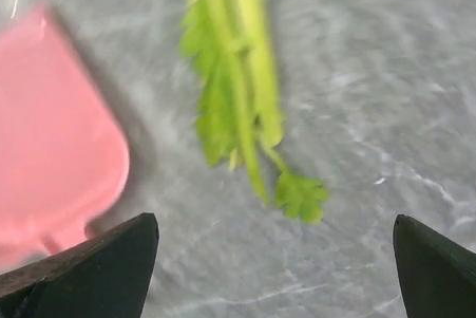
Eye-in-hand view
Input: By how much, and which way, is the dustpan at x=29, y=144 off to the side of the gripper, in millimetres? Leave out the unit. Count right as positive.
Output: -170
Input: The stalk at x=225, y=45, left or right of the fingertips, and how much, in millimetres? Leave out the unit. Count right as positive.
Output: -34
Input: Tell me the distance from the viewpoint to the dustpan at x=29, y=144. Use millimetres. Leave out the unit.
Output: 277
Input: After going 110 mm forward, am I still short of the stalk at x=225, y=45? (Y/N)
Output: Y.
